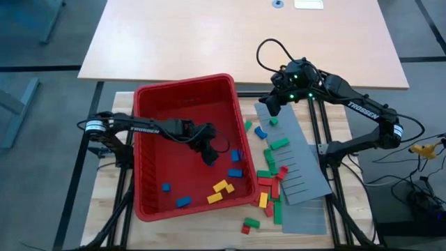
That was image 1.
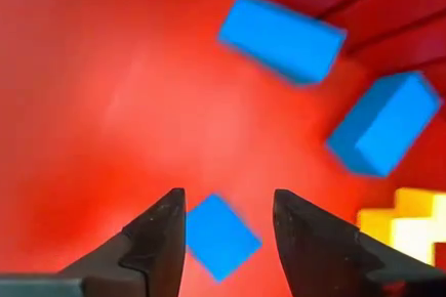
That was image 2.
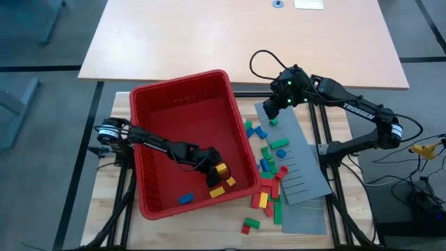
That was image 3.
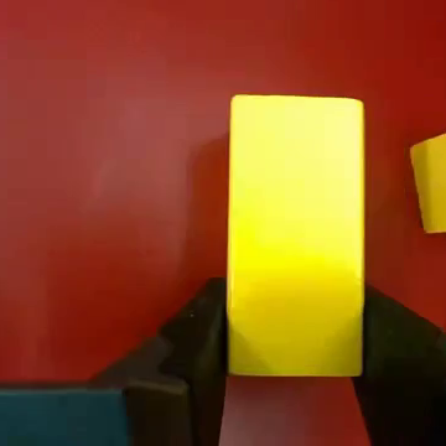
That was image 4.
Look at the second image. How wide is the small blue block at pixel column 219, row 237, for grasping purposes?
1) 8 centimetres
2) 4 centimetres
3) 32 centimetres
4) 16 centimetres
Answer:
2
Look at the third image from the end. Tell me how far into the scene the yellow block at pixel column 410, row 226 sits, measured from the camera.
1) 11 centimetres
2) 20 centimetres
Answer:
2
